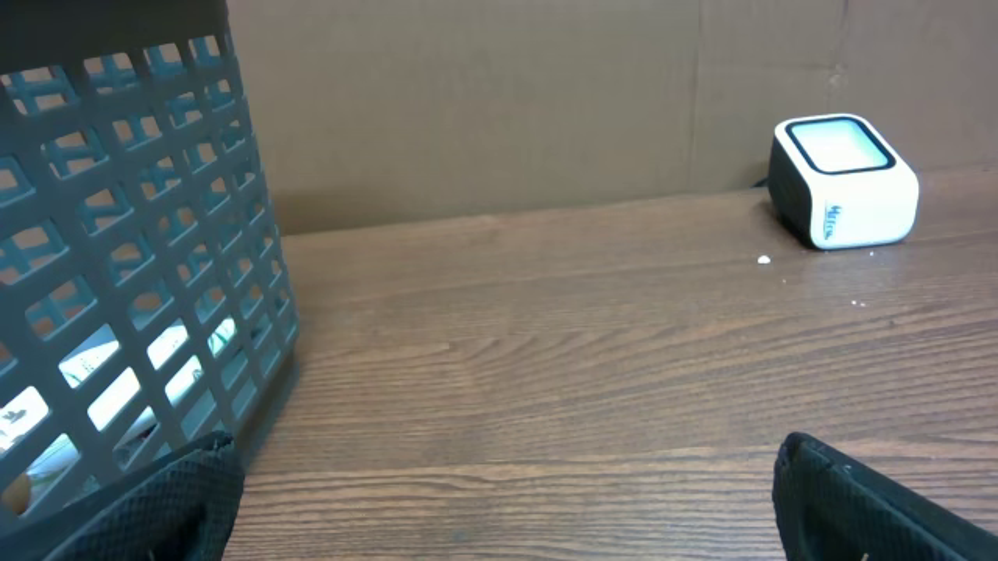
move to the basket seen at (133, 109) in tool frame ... left 16.2 centimeters, then up 4.3 centimeters, then forward 16.1 centimeters
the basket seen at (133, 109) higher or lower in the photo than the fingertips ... higher
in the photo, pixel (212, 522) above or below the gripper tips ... below
